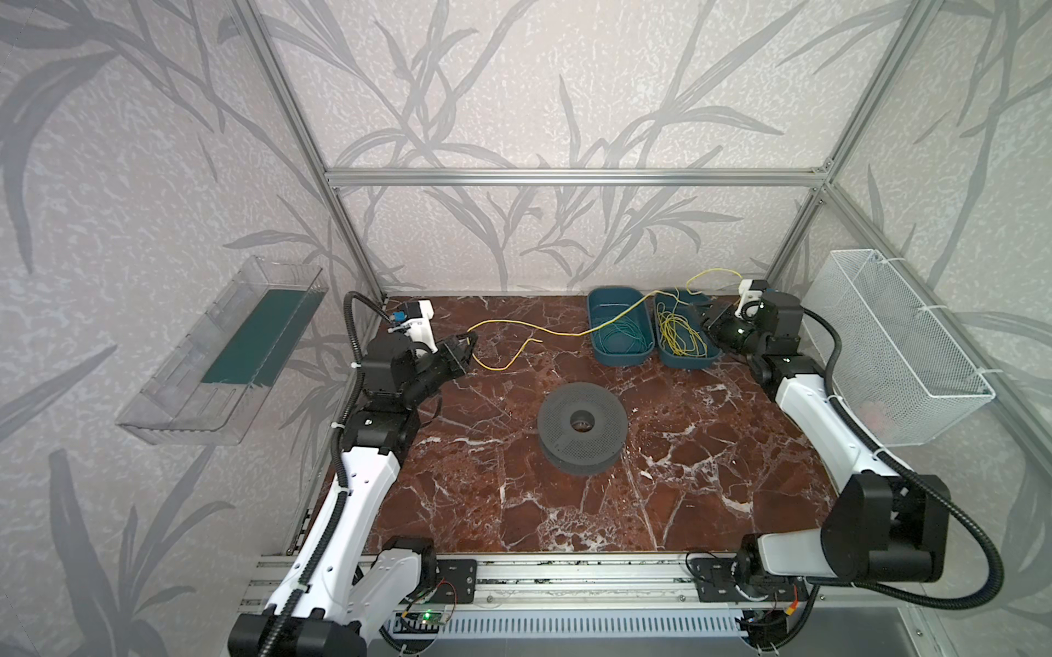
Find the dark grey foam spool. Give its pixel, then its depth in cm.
(589, 436), 87.3 cm
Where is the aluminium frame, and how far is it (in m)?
(366, 263), 1.157 m
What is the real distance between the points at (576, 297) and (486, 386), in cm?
41.3
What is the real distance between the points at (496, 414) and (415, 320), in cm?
41.1
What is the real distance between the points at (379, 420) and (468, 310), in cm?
70.0
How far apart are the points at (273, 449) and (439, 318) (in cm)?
51.4
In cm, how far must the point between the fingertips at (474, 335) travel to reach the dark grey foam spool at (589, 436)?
34.1
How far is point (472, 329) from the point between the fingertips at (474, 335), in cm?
1.3
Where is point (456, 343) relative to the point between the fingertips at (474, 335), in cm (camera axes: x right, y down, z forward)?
-1.2, 1.1, -9.1
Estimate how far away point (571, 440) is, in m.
0.868
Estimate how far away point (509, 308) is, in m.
1.211
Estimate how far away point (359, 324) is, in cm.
118.7
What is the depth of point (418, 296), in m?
1.240
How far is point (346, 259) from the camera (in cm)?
110.6
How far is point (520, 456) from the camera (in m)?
0.918
